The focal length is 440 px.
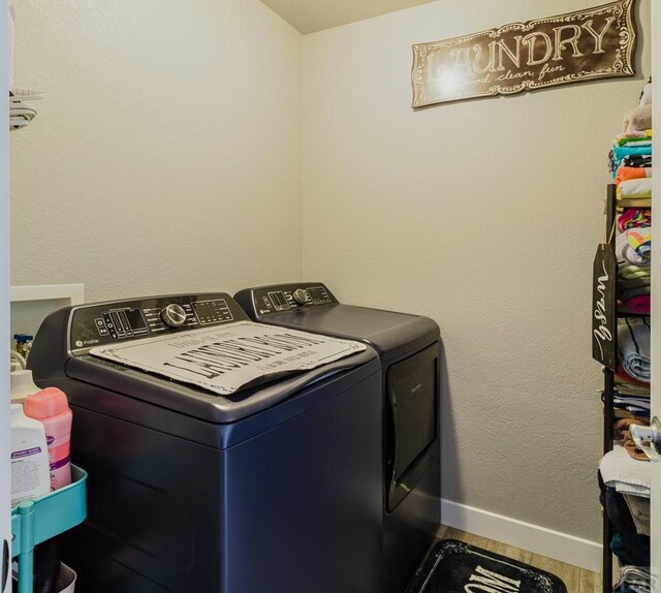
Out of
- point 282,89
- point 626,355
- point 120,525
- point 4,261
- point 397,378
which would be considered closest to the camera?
point 4,261

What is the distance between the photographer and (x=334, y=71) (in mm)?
2236

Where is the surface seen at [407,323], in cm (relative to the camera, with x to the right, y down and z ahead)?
(31, 11, 179)

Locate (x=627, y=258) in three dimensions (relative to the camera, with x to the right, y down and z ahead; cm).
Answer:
(79, -10, 117)

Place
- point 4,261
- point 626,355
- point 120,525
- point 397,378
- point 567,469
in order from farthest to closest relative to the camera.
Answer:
point 567,469, point 397,378, point 626,355, point 120,525, point 4,261

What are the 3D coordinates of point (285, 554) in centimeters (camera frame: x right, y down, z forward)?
(-10, 58, 98)

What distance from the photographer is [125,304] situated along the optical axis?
1347mm

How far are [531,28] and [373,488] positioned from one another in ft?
6.12

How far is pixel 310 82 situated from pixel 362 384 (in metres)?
1.73

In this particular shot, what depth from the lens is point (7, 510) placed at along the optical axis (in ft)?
1.55

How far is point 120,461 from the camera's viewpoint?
99 cm

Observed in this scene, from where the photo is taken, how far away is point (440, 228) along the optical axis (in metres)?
2.02

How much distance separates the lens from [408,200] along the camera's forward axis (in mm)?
2086

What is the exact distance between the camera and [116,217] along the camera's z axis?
1.47 meters

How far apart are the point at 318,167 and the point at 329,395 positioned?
1.51 m

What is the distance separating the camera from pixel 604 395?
1258mm

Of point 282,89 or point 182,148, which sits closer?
point 182,148

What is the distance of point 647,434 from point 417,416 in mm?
1057

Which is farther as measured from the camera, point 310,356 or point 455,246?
point 455,246

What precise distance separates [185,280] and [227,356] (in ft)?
2.27

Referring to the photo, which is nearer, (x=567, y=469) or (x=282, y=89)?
(x=567, y=469)

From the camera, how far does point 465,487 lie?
6.73ft

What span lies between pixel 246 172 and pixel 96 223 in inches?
29.5
